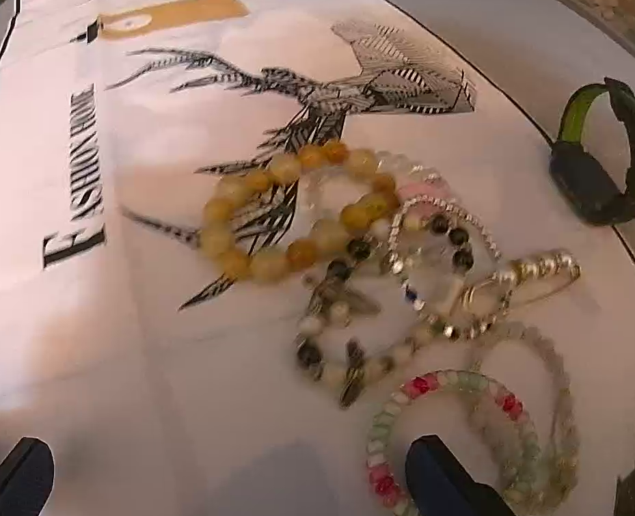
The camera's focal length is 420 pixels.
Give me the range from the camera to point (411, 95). Close to 21.8 centimeters.
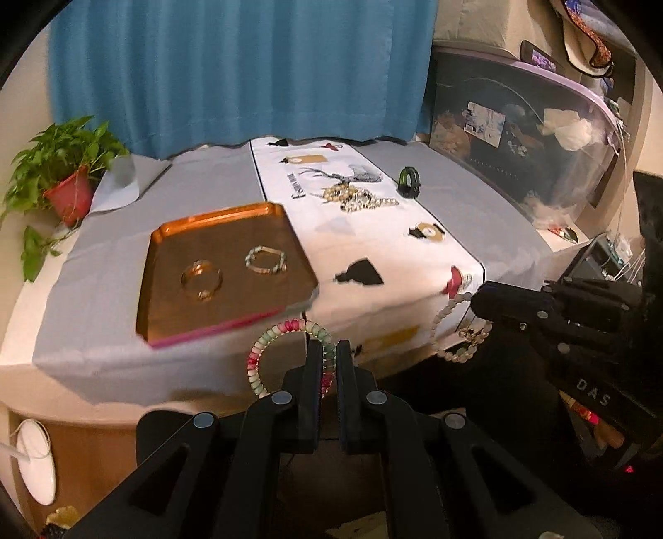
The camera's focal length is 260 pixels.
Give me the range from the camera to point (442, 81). Close to 63.9 centimeters.
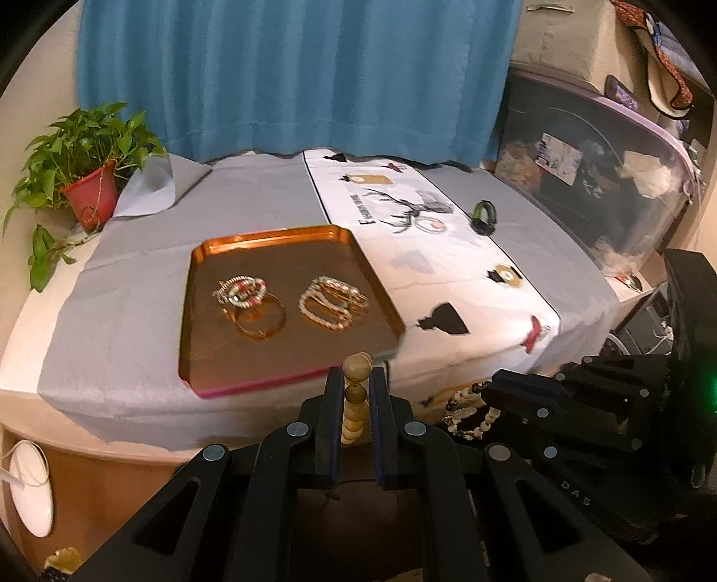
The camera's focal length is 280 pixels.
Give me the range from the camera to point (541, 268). Close to 46.0 centimeters.
